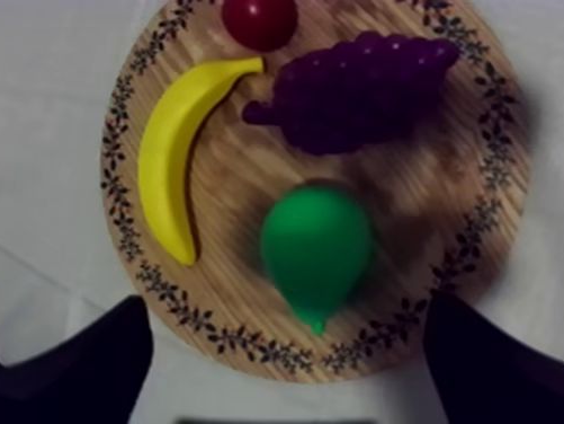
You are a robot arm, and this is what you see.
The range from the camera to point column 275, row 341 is 28 cm.
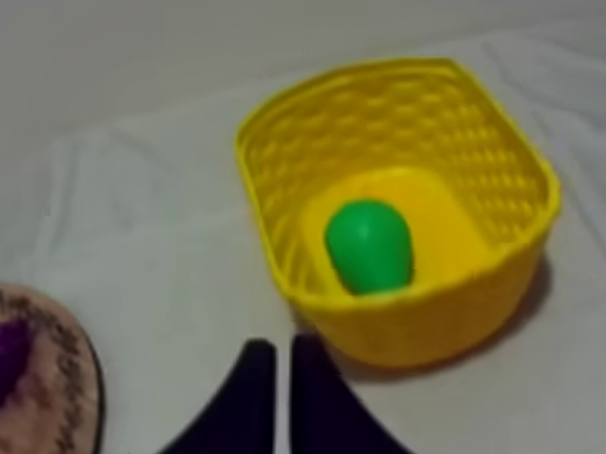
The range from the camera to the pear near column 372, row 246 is 41 cm.
